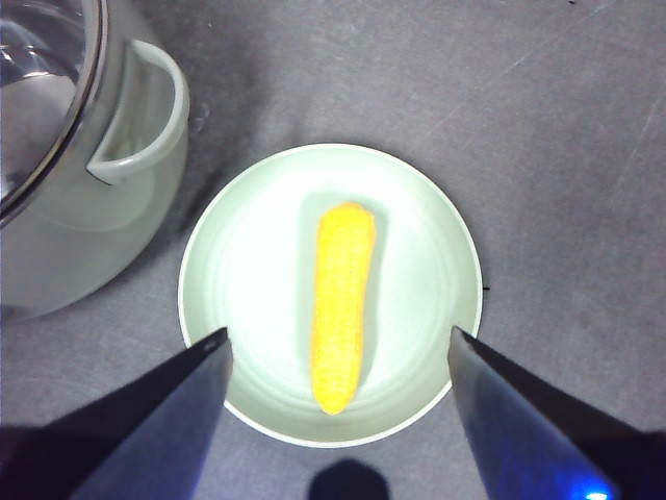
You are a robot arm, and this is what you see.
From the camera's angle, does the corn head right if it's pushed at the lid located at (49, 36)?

no

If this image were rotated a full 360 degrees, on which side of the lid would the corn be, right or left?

right

